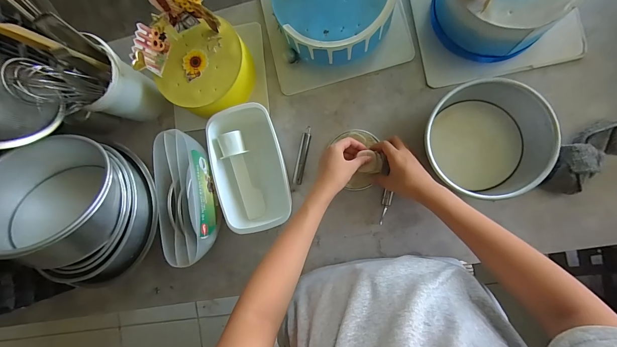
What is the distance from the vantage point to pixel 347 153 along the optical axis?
0.508 m

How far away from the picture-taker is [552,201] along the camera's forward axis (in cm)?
48.3

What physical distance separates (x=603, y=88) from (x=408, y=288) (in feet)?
1.741

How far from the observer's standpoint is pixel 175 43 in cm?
52.3

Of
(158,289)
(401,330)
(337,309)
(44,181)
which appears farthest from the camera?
(158,289)

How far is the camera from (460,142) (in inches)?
20.98

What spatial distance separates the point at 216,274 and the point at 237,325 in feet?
1.039

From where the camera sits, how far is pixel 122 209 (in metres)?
0.445

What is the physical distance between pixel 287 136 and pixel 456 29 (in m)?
0.351

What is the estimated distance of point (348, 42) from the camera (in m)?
0.478

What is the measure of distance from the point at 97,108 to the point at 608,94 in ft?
2.942

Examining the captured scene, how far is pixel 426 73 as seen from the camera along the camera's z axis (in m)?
0.530

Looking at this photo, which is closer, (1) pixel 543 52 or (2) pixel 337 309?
(2) pixel 337 309

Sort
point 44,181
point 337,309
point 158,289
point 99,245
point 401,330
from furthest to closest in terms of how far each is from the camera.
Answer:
point 158,289
point 44,181
point 99,245
point 337,309
point 401,330

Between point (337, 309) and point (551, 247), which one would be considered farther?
point (551, 247)

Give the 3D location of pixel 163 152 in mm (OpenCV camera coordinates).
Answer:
(-247, -35, 475)

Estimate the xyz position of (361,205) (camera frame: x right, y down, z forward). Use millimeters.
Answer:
(101, 62, 533)

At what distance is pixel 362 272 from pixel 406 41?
43.9 cm

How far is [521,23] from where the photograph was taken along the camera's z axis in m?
0.415

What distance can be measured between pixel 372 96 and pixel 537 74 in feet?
0.939

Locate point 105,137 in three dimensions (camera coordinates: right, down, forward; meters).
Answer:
(-0.449, -0.079, 0.618)

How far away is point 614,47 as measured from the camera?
495mm
